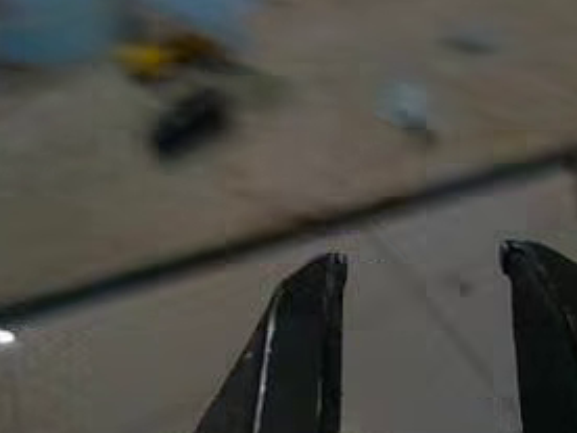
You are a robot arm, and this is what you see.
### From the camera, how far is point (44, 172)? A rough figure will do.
Approximately 11 inches.

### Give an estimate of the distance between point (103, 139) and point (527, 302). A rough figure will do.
Somewhere around 8 inches.

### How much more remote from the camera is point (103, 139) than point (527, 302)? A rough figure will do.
Just about 7 inches.

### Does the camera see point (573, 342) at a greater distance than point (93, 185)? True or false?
false

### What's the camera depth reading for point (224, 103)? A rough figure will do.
Point (224, 103) sits about 11 inches away.

